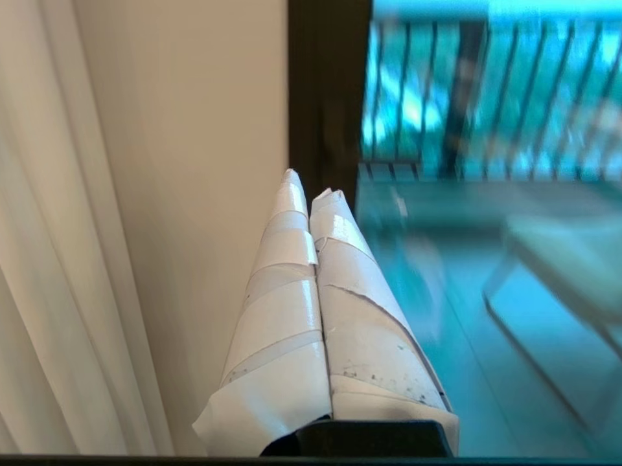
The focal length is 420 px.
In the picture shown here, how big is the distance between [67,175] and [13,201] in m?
0.05

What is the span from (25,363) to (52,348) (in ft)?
0.10

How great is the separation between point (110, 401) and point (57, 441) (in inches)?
2.78

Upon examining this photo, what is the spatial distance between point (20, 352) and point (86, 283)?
0.10 m

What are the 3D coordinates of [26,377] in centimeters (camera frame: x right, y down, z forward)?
(-30.2, 15.4, 41.3)

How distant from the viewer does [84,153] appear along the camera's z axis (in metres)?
0.40

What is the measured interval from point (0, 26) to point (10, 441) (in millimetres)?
431

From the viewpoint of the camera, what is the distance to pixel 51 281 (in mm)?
394

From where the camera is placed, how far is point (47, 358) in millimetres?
414

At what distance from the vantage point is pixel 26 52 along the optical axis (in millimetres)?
321

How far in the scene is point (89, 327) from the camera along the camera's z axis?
44.5 centimetres

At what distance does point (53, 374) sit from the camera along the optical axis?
425mm

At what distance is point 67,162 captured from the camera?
37.2 cm

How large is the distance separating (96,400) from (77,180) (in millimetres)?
269

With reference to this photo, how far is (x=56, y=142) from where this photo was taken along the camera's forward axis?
35.9cm

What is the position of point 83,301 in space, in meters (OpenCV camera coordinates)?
(-0.245, 0.074, 0.430)

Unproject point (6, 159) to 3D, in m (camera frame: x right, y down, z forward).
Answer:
(-0.263, -0.064, 0.339)

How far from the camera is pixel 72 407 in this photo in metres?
0.45
